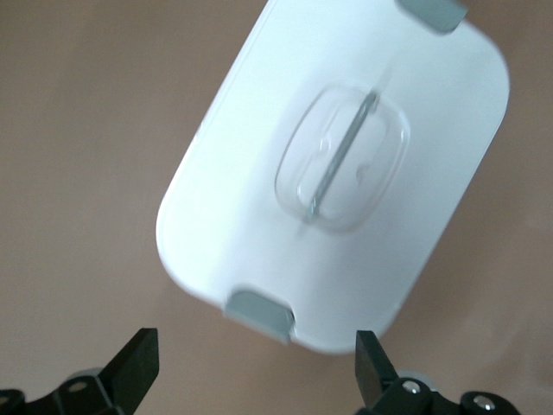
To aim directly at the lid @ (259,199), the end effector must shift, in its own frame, up.
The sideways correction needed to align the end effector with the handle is 64 millimeters to the right.
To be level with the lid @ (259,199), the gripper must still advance 137 millimeters.
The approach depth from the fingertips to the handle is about 144 millimeters.
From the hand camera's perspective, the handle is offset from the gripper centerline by 98 millimeters up.
